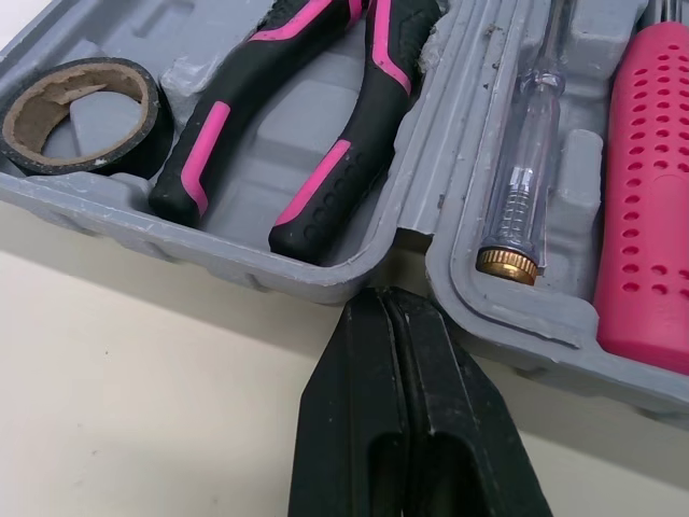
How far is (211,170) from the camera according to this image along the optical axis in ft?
0.334

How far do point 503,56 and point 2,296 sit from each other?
141 millimetres

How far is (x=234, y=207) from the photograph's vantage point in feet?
0.358

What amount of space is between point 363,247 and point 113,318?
0.065m

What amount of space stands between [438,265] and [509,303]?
0.048 feet

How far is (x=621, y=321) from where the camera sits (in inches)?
3.14

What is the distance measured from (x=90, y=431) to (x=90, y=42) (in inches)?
4.44

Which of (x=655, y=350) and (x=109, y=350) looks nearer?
(x=655, y=350)

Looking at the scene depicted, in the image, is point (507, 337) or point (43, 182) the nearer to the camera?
point (507, 337)

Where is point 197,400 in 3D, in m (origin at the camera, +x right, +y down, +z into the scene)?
(-0.033, 0.031, 0.095)

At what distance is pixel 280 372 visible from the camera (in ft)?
0.316

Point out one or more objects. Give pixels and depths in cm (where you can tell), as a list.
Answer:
- clear tester screwdriver (522,183)
- pink-handled pliers (360,157): 9.7 cm
- black tape roll (81,113): 11.8 cm

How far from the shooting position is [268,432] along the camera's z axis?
0.091m

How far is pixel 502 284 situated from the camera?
0.081 m

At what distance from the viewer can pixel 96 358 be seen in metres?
0.099

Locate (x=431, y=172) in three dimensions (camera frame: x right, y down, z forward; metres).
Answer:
(0.018, -0.019, 0.093)

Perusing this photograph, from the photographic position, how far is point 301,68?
12.8 cm

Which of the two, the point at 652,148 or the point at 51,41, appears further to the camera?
the point at 51,41
